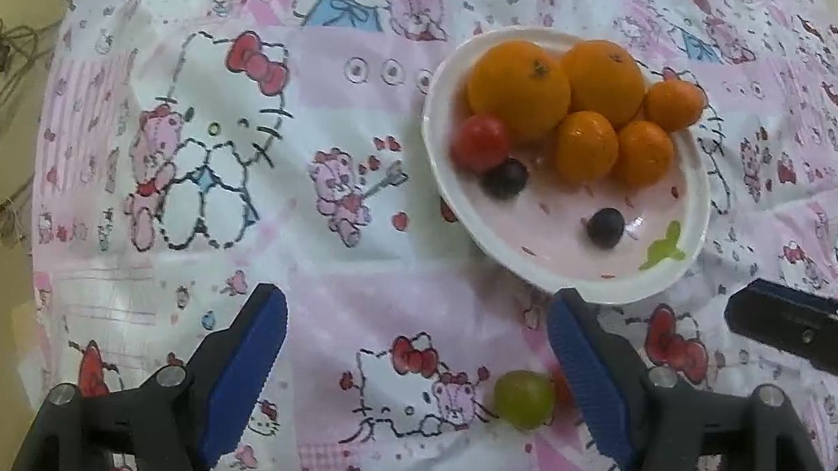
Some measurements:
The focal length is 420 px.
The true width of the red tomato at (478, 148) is 0.031 metres.
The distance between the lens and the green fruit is 0.176 metres.
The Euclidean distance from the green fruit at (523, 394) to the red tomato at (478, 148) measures 0.126 metres.
